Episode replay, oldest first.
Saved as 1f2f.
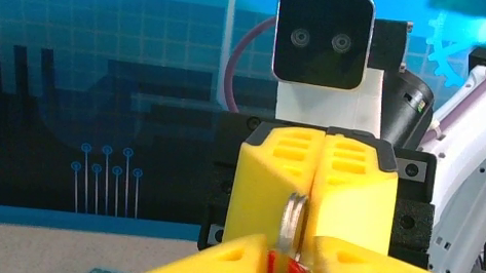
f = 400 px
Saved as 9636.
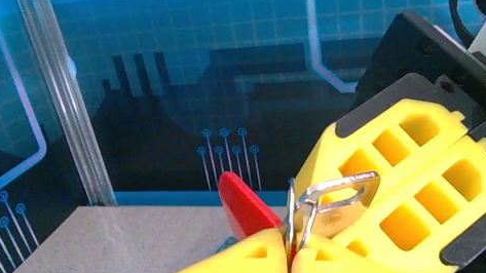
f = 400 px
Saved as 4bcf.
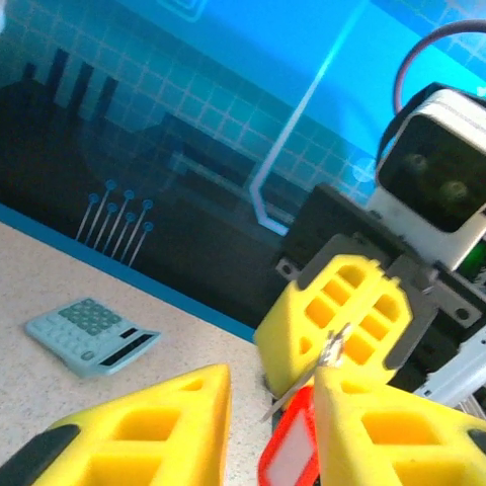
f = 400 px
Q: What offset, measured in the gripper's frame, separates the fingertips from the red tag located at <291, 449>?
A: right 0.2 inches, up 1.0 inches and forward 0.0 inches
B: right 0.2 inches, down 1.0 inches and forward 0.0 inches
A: B
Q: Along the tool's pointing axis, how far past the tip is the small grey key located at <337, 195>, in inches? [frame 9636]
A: 0.6 inches.
